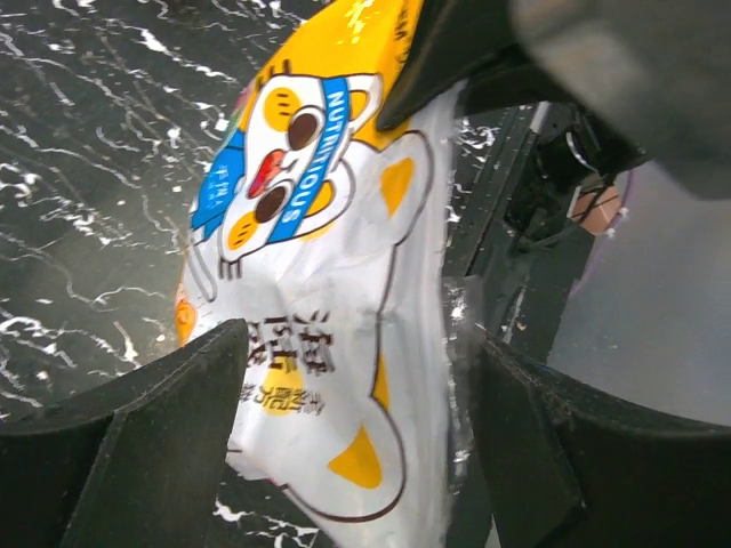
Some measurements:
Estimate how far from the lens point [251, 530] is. approx. 36.5 centimetres
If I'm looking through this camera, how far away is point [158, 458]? approx. 8.4 centimetres
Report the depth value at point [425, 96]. approx. 15.1 centimetres
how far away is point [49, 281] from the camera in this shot approx. 36.5 centimetres
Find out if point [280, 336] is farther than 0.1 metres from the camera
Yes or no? yes
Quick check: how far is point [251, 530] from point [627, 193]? approx. 56.8 centimetres
